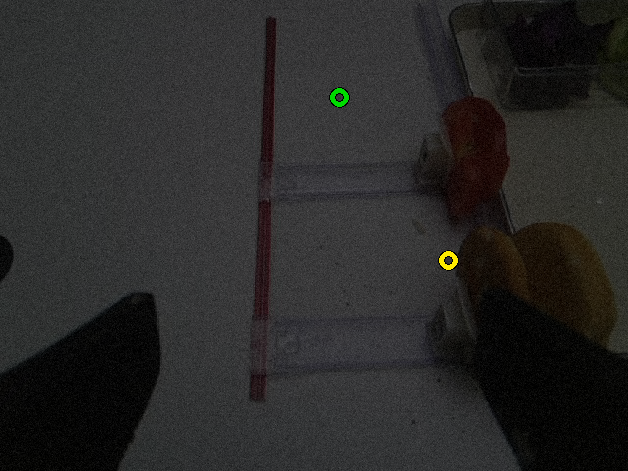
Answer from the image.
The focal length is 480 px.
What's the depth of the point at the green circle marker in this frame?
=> roughly 46.1 cm
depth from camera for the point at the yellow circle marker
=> roughly 36.4 cm
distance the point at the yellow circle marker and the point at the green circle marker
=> roughly 19.2 cm
